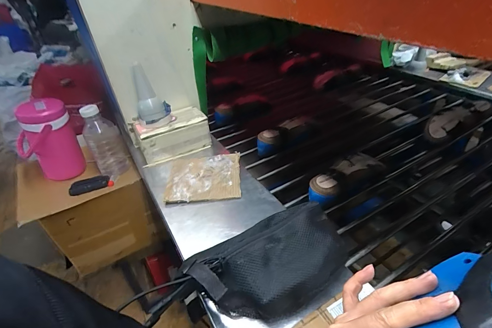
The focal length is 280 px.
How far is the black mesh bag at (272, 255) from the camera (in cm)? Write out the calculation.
Edge pixels: (212, 300), (340, 235)
Real size ≈ 22.7 cm
Size in pixels = sqrt((340 - 212)^2 + (300 - 235)^2) = 144 px
Depth = focal length * real size / size in pixels = 280 * 22.7 / 144 = 44.1 cm
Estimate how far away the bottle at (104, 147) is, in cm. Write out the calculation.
Edge pixels: (87, 105), (121, 175)
Real size ≈ 23.9 cm
Size in pixels = sqrt((121 - 87)^2 + (175 - 105)^2) = 78 px
Depth = focal length * real size / size in pixels = 280 * 23.9 / 78 = 85.8 cm
